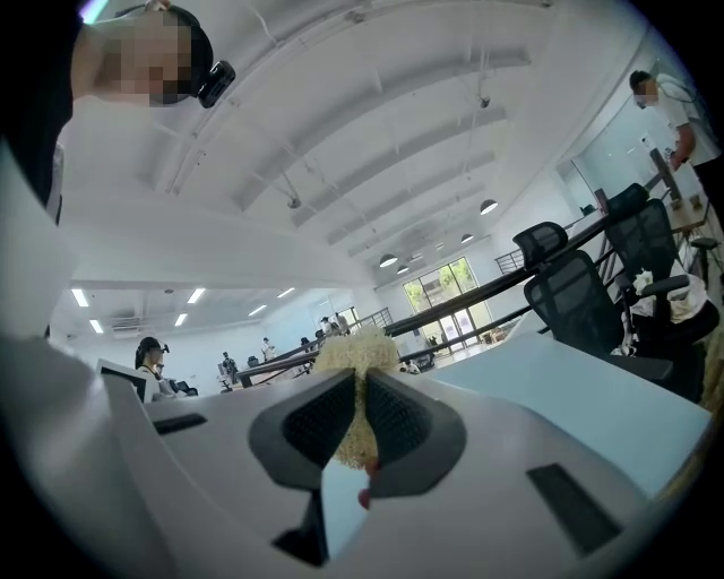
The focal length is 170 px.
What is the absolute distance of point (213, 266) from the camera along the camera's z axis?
1.893 m

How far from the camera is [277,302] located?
6.219 meters

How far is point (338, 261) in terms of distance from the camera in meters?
5.606

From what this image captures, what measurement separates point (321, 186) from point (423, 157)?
237.0 cm

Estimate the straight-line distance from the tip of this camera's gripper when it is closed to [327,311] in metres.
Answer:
6.193

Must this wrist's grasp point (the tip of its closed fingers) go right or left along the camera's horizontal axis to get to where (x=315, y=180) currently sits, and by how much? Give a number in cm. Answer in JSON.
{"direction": "left", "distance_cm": 87.0}

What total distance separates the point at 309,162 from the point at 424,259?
5775 millimetres

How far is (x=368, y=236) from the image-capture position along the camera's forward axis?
5.783m

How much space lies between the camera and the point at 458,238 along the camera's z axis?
6266 millimetres

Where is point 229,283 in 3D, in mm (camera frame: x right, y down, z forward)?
(-1864, 31, 2043)

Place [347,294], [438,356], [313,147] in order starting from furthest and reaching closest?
[438,356] > [347,294] > [313,147]

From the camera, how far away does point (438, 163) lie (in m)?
3.476

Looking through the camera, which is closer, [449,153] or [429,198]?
[449,153]

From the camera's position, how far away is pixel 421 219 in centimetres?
552.1

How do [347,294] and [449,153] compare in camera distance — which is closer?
[449,153]

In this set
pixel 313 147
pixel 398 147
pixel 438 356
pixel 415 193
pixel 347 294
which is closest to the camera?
pixel 313 147

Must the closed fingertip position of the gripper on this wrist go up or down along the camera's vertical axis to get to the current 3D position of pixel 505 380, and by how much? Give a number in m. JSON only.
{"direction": "down", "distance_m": 0.288}

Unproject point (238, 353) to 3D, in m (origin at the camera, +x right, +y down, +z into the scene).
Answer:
(-4.373, 2.591, 4.989)

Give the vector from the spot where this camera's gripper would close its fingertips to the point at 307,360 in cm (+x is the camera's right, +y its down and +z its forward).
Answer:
(-43.5, 60.5, 118.4)

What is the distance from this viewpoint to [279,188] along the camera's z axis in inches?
78.30

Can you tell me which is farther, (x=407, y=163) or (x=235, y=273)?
(x=407, y=163)

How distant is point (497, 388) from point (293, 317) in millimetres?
6627

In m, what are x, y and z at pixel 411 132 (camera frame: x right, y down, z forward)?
(0.964, -2.817, 2.515)

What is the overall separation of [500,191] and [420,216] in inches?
111.48

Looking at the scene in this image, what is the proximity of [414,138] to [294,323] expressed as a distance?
6.696m

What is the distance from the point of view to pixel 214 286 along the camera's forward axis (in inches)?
74.08

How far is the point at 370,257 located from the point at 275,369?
6.244 m
